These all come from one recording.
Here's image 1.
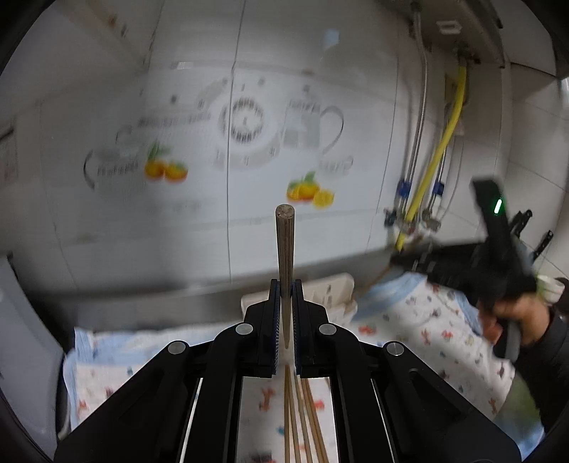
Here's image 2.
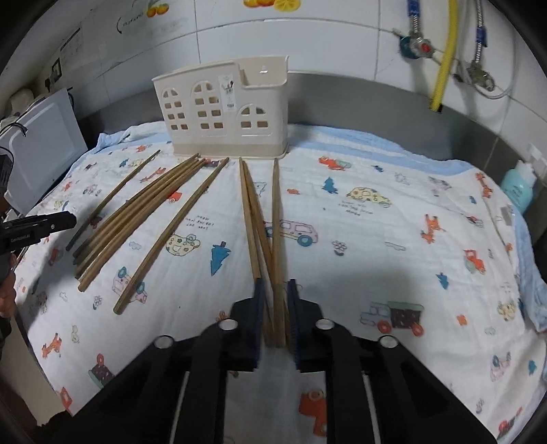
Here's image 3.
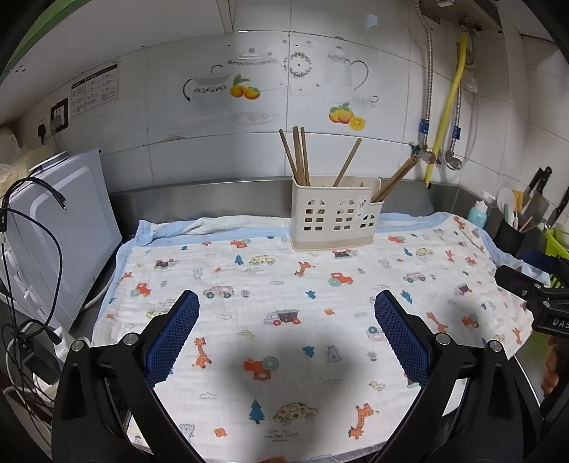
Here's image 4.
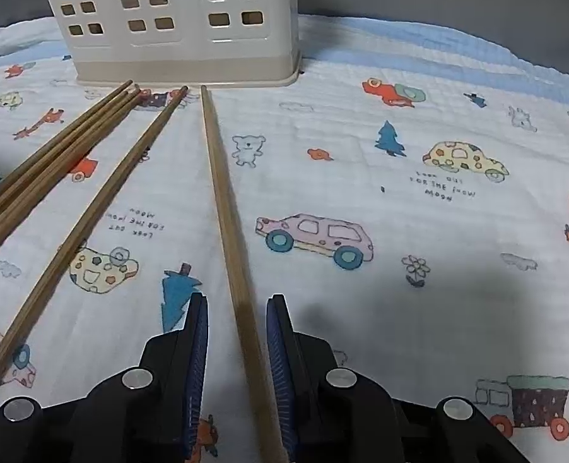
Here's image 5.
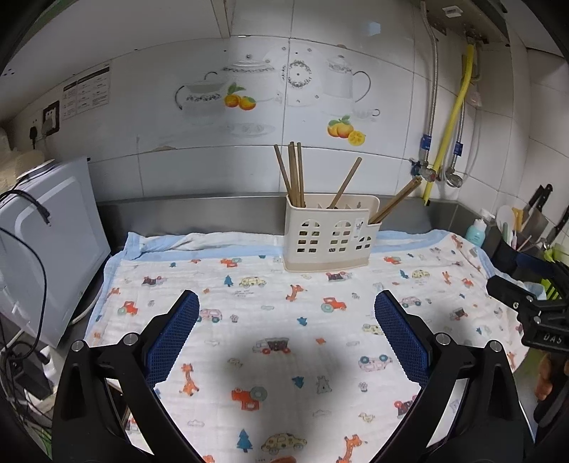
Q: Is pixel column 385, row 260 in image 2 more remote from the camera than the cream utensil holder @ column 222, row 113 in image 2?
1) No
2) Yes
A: 1) No
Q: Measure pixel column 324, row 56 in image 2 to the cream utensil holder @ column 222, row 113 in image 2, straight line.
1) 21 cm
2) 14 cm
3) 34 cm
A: 1) 21 cm
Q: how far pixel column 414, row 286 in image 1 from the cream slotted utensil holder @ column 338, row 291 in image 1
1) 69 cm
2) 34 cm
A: 2) 34 cm
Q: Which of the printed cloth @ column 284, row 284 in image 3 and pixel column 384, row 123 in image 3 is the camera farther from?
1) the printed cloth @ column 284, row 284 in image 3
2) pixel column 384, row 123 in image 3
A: 2) pixel column 384, row 123 in image 3
